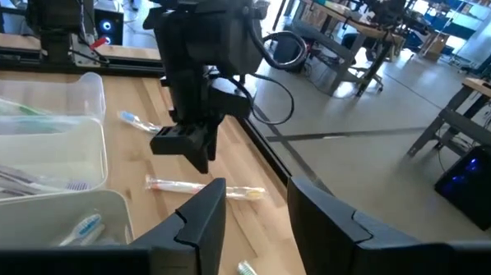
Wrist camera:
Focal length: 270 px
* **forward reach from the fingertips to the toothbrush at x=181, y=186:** 28.9cm
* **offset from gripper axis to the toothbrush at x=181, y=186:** Left 10.2cm / down 16.0cm
